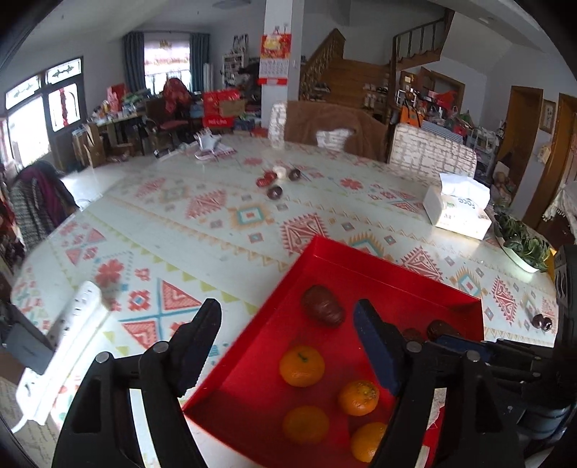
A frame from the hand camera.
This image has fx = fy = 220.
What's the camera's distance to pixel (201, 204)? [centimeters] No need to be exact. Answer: around 37 cm
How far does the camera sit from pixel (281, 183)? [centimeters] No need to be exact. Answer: around 44 cm
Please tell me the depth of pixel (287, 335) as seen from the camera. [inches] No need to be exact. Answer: around 8 in
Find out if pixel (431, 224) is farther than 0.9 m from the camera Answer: no
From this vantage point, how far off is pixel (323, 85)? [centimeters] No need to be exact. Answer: around 298 cm
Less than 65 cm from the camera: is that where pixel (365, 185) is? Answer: yes
